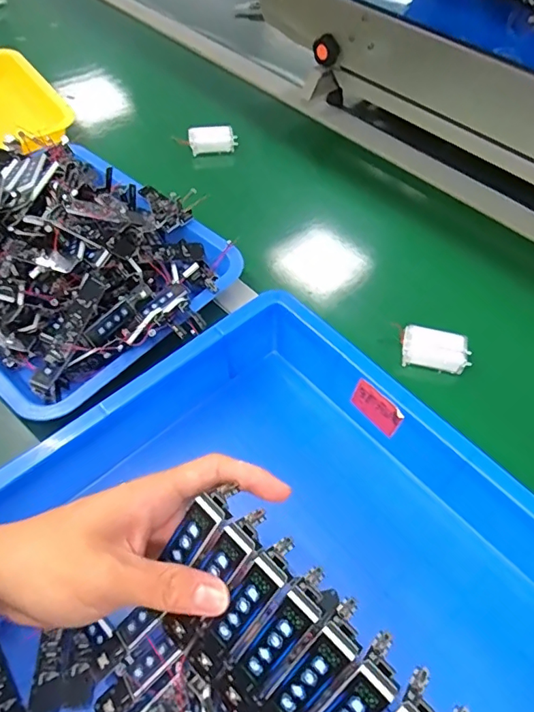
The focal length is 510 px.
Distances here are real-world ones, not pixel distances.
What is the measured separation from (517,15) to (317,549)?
71.1 cm

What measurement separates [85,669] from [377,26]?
2.514ft

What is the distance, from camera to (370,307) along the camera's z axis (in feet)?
3.300

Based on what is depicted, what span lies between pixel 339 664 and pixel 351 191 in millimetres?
875

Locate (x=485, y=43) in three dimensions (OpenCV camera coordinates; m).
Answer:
(0.297, -0.426, 0.687)

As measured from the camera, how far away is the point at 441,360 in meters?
0.481

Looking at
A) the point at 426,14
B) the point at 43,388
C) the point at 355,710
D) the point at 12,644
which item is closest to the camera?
the point at 355,710

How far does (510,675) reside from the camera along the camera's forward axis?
0.349 meters

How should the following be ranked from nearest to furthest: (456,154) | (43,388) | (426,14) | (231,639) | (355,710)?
(355,710) < (231,639) < (43,388) < (426,14) < (456,154)

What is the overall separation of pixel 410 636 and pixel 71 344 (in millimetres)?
363

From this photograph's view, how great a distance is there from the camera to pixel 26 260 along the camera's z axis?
454 mm

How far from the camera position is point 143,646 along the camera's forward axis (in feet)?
1.032

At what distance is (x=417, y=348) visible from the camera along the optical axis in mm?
485

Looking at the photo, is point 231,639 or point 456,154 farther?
point 456,154

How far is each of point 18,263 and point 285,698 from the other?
40.2 centimetres

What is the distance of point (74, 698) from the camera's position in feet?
1.077

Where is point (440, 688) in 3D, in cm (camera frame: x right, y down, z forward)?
(12.3, 23.5, 35.7)

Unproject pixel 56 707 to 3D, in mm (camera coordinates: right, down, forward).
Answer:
(-136, 227, 326)

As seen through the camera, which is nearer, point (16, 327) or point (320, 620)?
point (320, 620)

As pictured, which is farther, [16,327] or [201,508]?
[16,327]

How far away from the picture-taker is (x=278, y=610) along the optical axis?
0.750 ft

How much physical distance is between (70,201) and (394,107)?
0.538 meters

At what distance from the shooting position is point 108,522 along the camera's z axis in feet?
0.791
